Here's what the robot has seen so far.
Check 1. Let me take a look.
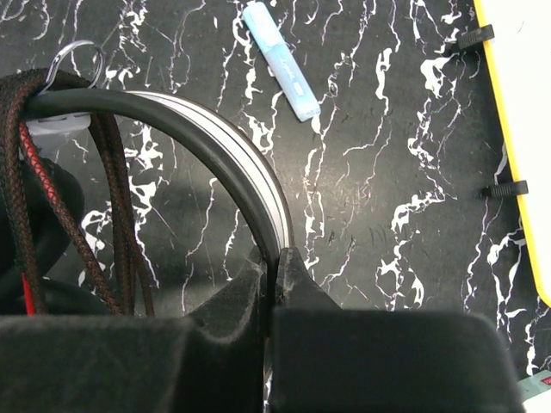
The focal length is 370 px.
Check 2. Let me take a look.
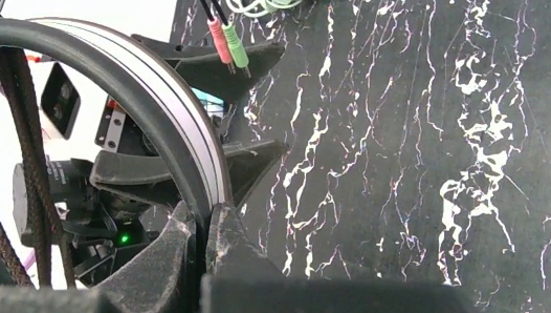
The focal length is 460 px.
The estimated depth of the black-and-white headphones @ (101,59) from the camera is 12.1cm.
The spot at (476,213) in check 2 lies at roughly 47.6cm from the camera.
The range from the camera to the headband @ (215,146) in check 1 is 12.9cm.
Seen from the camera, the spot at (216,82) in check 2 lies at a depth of 36.0cm.
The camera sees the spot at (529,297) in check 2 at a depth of 43.7cm.
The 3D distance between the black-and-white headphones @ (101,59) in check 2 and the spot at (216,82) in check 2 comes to 24.2cm.
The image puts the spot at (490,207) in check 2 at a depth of 46.9cm.
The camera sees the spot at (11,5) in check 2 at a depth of 68.4cm.
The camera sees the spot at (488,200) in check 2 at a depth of 47.1cm.
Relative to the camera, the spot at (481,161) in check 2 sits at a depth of 48.2cm.
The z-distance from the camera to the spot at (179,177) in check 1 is 35.1cm.
